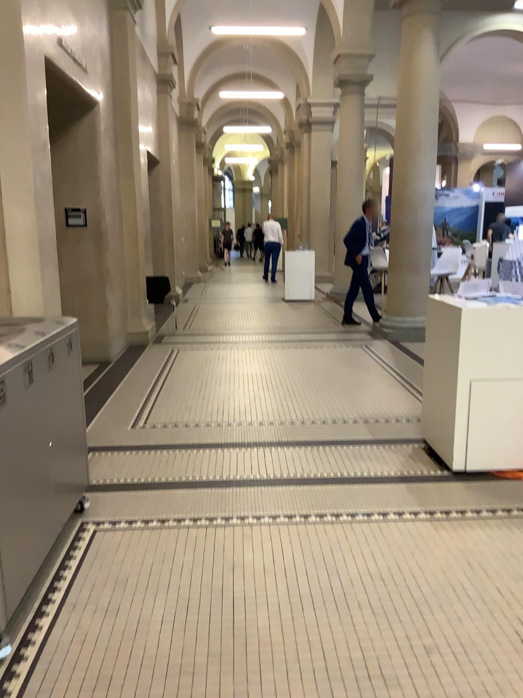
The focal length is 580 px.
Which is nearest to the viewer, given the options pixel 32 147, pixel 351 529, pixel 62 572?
pixel 62 572

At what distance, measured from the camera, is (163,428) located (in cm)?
431

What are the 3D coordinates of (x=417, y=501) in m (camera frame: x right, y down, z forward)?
(0.85, 0.87, 3.14)

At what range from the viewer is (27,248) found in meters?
3.20

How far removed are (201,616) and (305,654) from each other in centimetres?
43

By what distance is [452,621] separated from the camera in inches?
85.6

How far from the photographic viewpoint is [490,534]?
2.82 metres

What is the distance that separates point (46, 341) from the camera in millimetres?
2428

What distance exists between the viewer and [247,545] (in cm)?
272

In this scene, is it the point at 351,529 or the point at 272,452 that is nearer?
the point at 351,529

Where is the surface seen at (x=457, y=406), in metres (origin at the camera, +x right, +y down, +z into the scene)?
(1.13, 0.37, 3.32)

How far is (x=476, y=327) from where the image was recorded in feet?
10.6

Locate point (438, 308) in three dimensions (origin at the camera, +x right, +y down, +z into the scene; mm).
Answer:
(1138, -212, 3697)

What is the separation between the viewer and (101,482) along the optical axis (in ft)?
11.2

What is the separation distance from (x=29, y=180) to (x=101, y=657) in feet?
7.87

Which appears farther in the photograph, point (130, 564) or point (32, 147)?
point (32, 147)

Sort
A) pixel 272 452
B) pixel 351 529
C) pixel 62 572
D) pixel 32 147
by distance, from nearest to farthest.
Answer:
pixel 62 572
pixel 351 529
pixel 32 147
pixel 272 452

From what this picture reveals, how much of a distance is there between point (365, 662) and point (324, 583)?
1.51 feet

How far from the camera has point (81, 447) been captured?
282 centimetres

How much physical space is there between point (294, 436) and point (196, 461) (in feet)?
2.56

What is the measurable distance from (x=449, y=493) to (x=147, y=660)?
1.92 m

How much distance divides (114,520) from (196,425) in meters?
1.45
